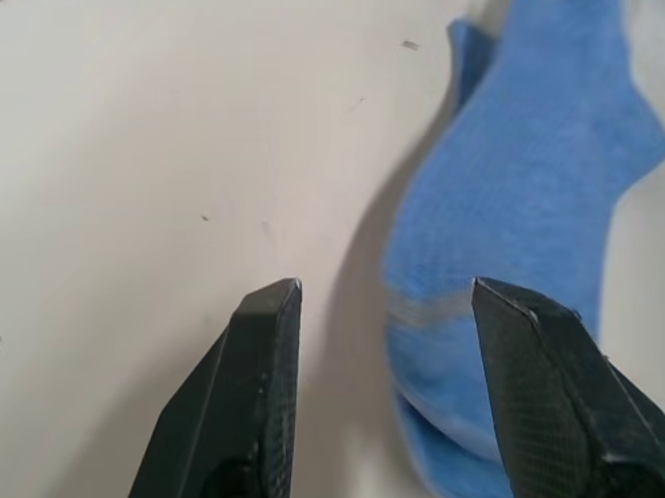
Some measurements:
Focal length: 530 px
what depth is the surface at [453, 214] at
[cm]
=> The distance between the camera and the surface at [453, 214] comes out to 13.8 centimeters.
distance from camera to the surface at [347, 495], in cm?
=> In this image, the depth of the surface at [347, 495] is roughly 12.2 centimeters.
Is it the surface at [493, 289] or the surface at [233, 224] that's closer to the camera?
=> In this photo, of the surface at [493, 289] and the surface at [233, 224], the one closer to the camera is the surface at [493, 289].
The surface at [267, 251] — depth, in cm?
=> The distance between the lens and the surface at [267, 251] is 14.7 centimeters.
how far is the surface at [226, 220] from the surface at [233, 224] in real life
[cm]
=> The vector from the surface at [233, 224] to the surface at [226, 220] has a length of 0.2 centimeters.
